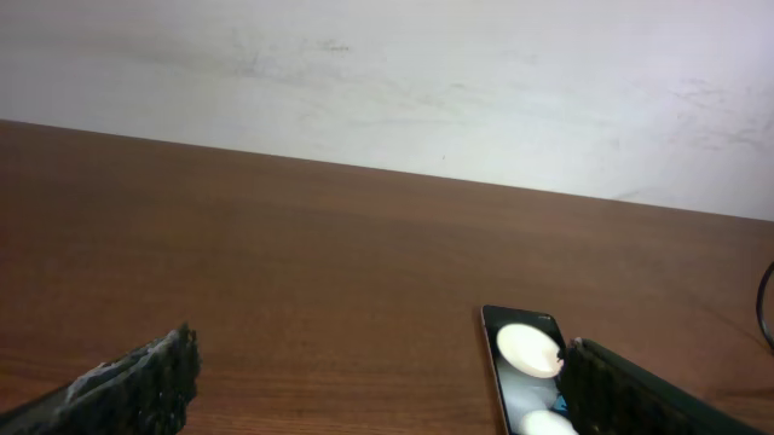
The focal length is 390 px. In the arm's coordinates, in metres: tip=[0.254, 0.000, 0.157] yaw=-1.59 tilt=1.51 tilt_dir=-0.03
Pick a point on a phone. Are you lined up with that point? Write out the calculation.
Phone: pixel (527, 392)
Spot straight below the gripper: below the image
Offset right in the image ≈ 0.132 m
Offset up in the image ≈ 0.126 m
Image right, in the arm's axes = (cos(yaw), sin(yaw)) = (cos(-1.59), sin(-1.59)) = (-0.019, -1.000)
Image up, in the arm's axes = (-sin(yaw), cos(yaw)) = (1.000, -0.019)
Move = offset right × image right + offset up × image up = 0.132 × (-0.019, -1.000) + 0.126 × (1.000, -0.019) = (0.123, -0.134) m
New position = tip + move = (0.254, 0.000) + (0.123, -0.134) = (0.377, -0.134) m
Length of the move = √(0.123² + (-0.134)²) = 0.182 m
Lined up (within 0.02 m)? 0.182 ≥ 0.02, so no
